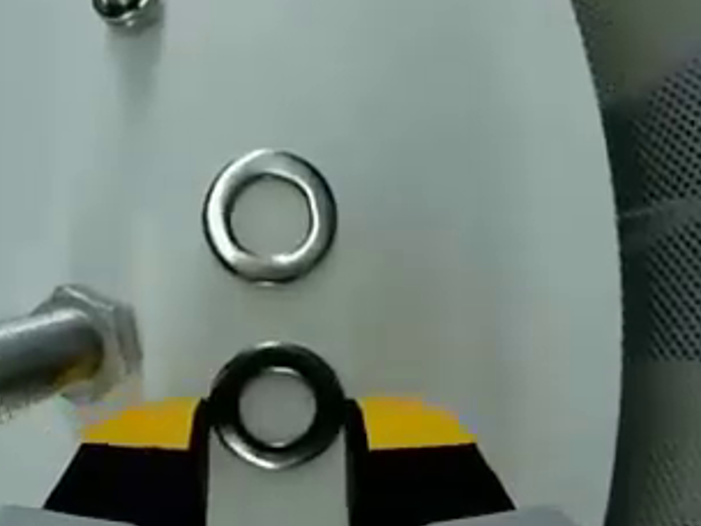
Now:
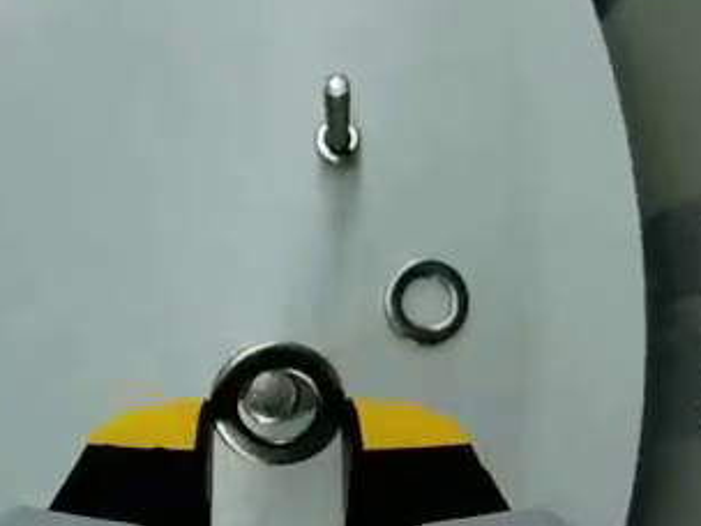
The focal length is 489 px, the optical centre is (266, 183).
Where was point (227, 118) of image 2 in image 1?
[12, 3]
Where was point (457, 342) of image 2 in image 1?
[325, 280]
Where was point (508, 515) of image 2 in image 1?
on the gripper
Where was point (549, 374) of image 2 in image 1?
[480, 321]
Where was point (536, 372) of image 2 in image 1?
[458, 319]
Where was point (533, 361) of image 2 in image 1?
[453, 302]
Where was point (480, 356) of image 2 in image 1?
[368, 299]
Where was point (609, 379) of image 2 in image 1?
[570, 322]
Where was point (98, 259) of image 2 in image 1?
out of view
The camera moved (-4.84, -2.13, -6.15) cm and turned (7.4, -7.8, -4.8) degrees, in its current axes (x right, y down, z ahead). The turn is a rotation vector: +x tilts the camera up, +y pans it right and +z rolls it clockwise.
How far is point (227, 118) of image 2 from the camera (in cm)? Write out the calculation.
Same point in image 1: (12, 3)
Lens distortion: too large to triangulate
Depth ≈ 23.7 cm
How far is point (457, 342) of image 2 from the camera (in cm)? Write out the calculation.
Same point in image 1: (325, 280)
Lens distortion: too large to triangulate
Depth ≈ 18.9 cm
